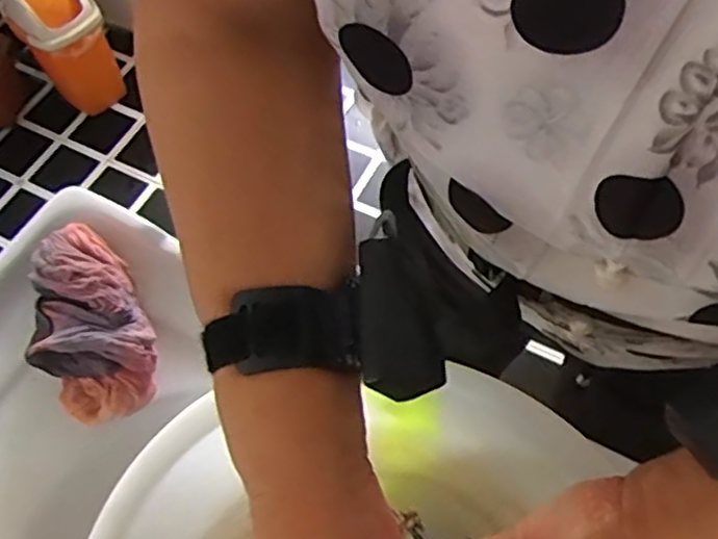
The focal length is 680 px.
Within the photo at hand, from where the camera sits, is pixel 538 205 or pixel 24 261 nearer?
pixel 538 205

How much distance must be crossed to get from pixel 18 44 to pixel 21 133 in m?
0.220

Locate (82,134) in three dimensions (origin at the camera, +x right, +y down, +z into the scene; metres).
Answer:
(-0.647, -0.316, 1.602)

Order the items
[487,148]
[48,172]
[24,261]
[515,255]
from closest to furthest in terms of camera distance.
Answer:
[487,148], [515,255], [24,261], [48,172]

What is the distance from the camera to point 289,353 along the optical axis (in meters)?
0.287

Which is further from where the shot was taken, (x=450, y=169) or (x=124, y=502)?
(x=124, y=502)

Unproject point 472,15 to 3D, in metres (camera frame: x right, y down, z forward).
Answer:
(0.037, -0.083, 0.222)

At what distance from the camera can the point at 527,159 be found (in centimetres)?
26.2

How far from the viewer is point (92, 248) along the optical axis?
535 millimetres

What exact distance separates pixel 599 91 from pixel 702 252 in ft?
0.226

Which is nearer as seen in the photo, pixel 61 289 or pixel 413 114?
pixel 413 114

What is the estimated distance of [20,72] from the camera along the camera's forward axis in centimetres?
160.0

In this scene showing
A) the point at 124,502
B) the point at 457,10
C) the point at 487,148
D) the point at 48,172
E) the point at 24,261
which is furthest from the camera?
the point at 48,172

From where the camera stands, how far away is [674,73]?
0.204 metres

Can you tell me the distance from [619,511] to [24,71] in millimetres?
1720

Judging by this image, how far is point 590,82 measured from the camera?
0.223 metres

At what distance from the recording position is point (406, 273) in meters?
0.323

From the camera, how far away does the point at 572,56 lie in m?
0.220

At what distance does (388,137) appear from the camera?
1.438ft

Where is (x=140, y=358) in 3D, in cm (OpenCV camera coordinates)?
(-16.2, 6.6, 50.7)

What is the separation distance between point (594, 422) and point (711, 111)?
0.523 metres

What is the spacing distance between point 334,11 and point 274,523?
0.199m

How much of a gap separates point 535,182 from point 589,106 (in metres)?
0.045
